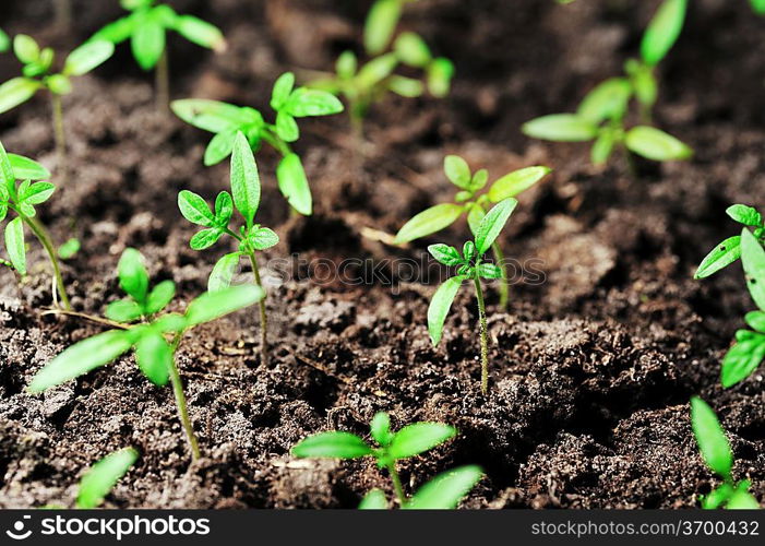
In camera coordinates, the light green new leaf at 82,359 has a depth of 0.264 m.
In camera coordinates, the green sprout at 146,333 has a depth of 0.268 m.
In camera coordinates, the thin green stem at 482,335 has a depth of 0.315 m.
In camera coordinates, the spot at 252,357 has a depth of 0.339 m.
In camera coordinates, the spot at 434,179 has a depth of 0.423 m.
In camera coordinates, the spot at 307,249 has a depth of 0.377 m.
